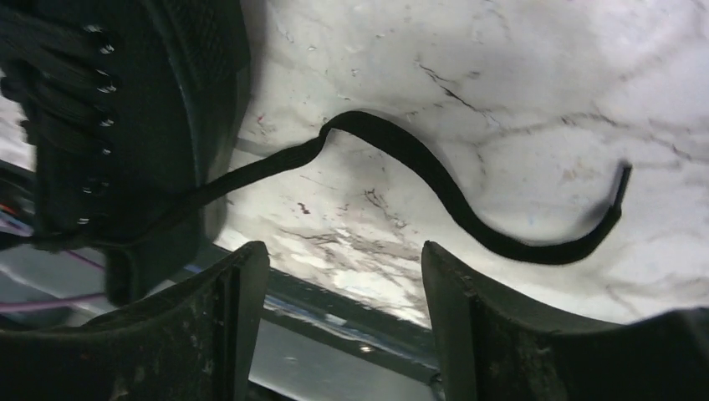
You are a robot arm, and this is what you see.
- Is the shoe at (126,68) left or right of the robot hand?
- Left, no doubt.
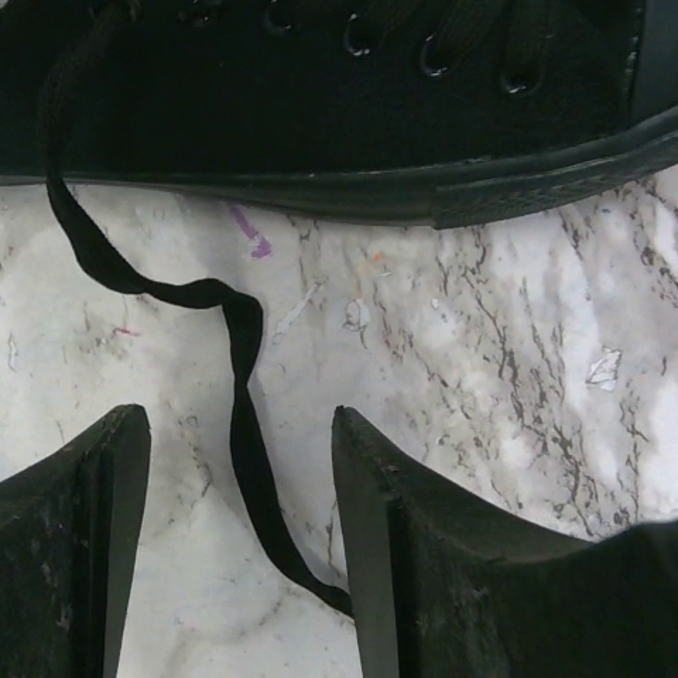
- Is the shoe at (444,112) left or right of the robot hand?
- Right, no doubt.
